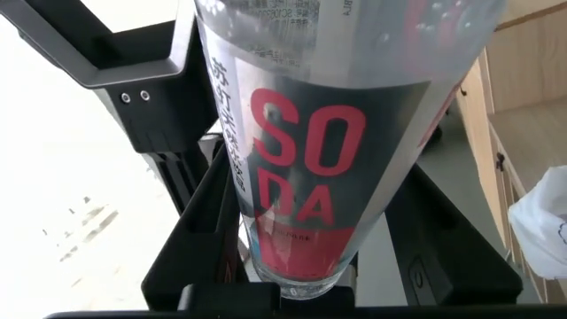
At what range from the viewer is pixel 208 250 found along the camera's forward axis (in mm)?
73

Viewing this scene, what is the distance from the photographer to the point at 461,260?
0.071 metres

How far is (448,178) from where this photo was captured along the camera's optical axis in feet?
6.080

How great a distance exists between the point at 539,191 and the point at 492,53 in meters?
0.515

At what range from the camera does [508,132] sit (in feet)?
2.785

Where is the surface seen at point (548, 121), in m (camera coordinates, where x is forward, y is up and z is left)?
(0.817, 0.103, -0.754)

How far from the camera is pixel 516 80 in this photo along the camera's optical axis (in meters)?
0.830

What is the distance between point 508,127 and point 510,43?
0.790ft

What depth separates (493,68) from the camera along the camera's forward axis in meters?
0.839

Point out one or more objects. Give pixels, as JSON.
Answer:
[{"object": "clear soda bottle", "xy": [309, 105]}]

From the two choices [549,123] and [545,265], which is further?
[549,123]

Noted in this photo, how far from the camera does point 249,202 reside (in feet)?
0.283

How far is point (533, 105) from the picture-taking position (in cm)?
84.2

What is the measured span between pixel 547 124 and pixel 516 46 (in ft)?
0.776

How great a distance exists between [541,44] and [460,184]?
116.0cm

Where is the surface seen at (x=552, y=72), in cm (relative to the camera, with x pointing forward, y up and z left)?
(79.1, 23.6, -73.8)

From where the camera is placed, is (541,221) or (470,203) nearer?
(541,221)

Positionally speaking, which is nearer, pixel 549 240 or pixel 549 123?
pixel 549 240
